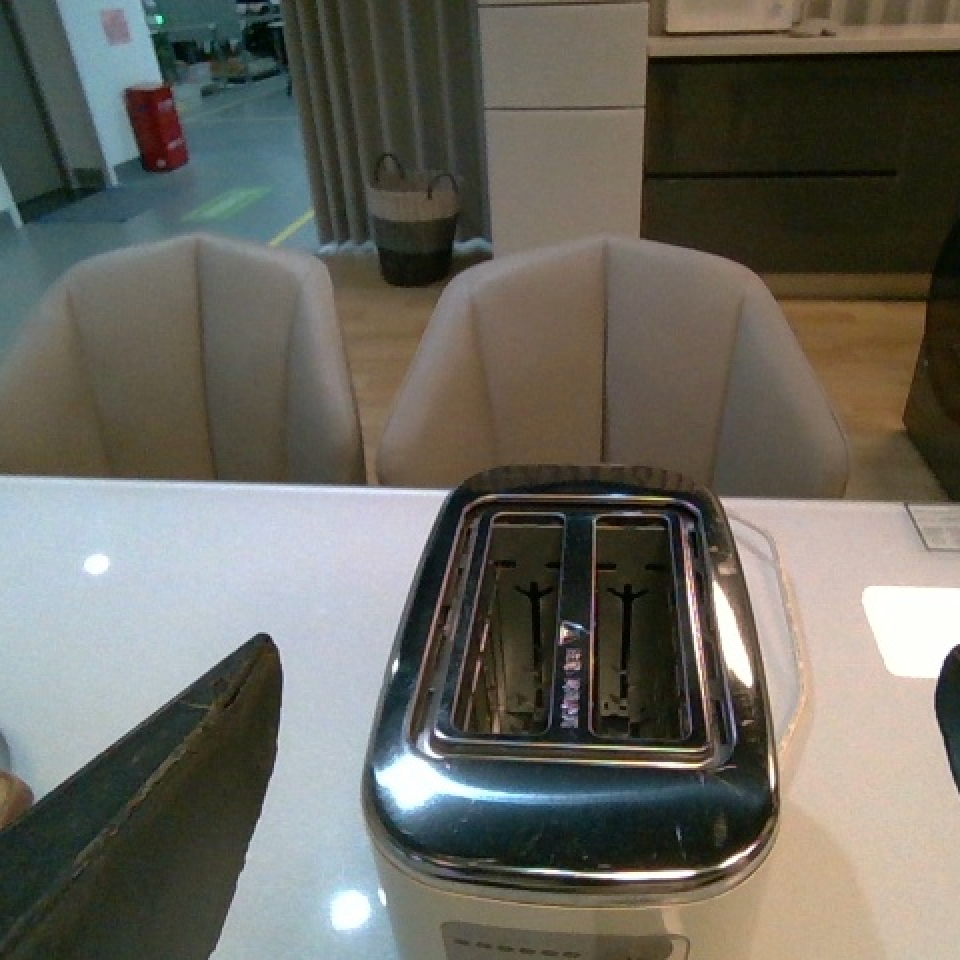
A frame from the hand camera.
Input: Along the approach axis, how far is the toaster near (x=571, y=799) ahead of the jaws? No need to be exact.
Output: 11 centimetres ahead.
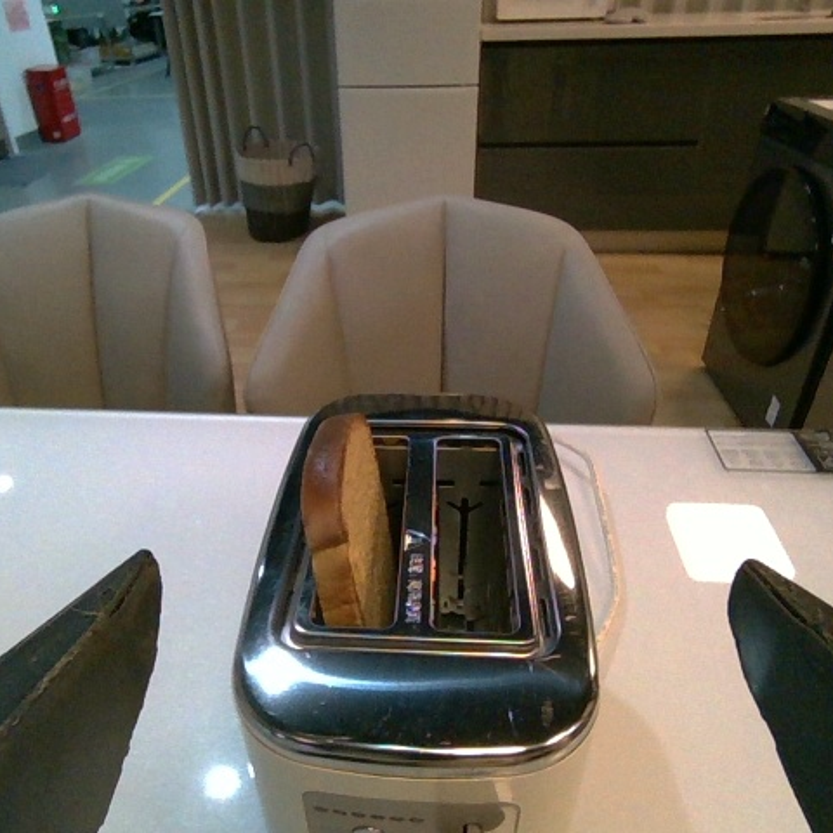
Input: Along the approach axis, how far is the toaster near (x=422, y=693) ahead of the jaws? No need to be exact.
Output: 11 centimetres ahead.
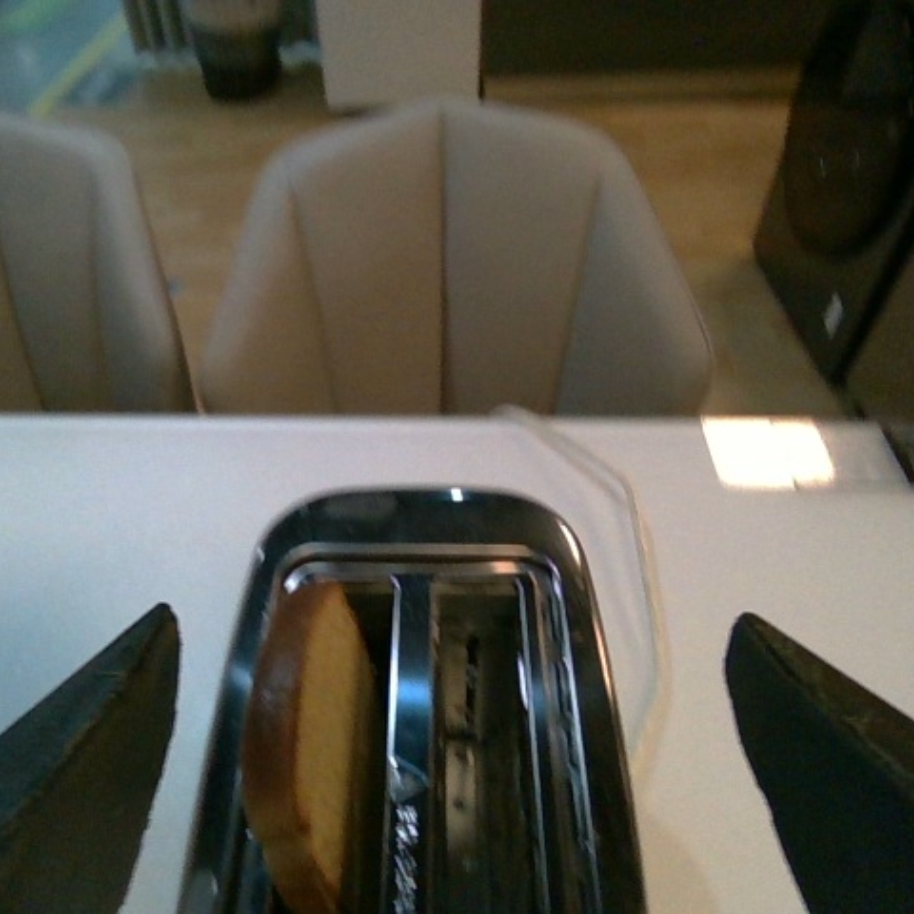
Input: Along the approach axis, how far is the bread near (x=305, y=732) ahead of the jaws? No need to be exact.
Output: 10 centimetres ahead.
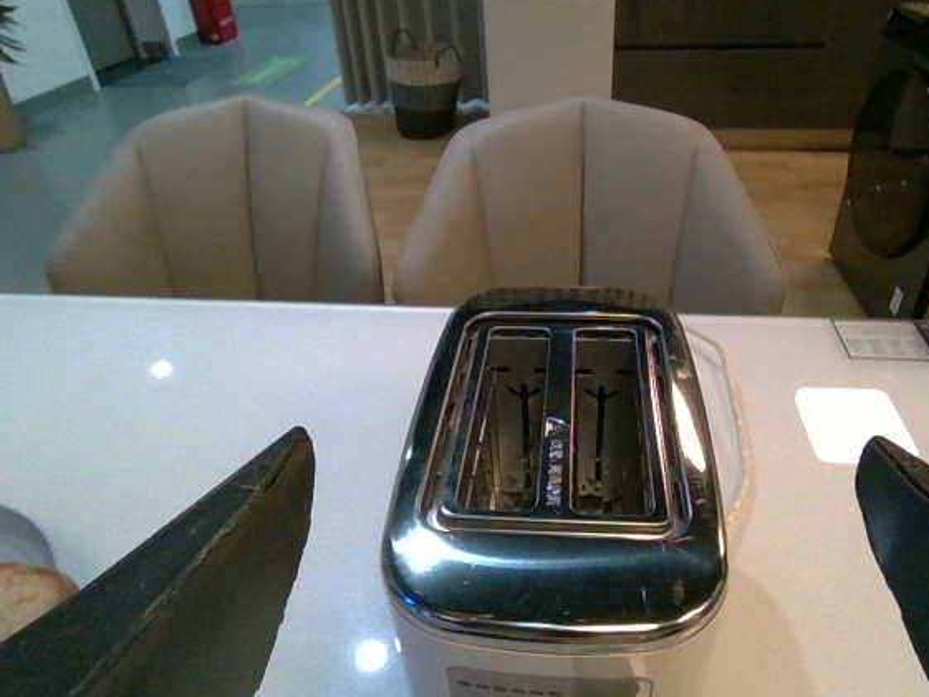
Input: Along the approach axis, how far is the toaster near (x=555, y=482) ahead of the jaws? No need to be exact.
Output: 15 centimetres ahead.
